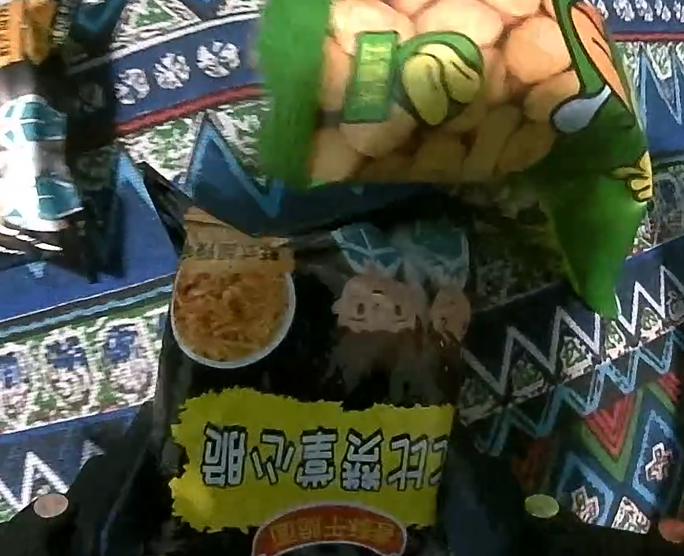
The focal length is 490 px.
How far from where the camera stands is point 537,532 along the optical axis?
7.1cm

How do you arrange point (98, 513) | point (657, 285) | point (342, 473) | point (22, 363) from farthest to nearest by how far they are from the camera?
1. point (657, 285)
2. point (22, 363)
3. point (342, 473)
4. point (98, 513)

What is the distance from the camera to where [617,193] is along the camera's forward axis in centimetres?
10.9

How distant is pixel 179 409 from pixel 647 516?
0.156 metres

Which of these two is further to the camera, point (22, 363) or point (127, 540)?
point (22, 363)

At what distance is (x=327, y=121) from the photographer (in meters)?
0.070

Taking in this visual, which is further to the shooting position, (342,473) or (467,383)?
(467,383)

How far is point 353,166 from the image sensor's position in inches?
2.74

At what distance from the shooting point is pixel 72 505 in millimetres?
68

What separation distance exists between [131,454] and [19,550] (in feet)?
0.106

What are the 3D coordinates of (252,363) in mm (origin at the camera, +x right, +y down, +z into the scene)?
(-17, 17, 91)

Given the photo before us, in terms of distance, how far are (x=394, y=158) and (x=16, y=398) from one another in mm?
118

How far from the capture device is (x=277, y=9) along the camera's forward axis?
7.1 cm

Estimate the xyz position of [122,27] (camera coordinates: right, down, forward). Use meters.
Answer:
(-0.066, -0.078, 0.123)

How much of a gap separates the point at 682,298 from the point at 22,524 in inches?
8.07

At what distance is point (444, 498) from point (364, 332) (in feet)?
0.129

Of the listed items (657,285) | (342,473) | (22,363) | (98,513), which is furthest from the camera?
(657,285)

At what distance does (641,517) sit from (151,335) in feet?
0.557

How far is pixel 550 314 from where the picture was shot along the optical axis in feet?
0.461

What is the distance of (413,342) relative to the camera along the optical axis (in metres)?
0.099

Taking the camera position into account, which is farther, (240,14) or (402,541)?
(240,14)

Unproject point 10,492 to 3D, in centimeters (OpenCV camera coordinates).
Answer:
(-9.2, 6.1, 10.3)

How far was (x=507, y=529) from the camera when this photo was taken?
72 millimetres
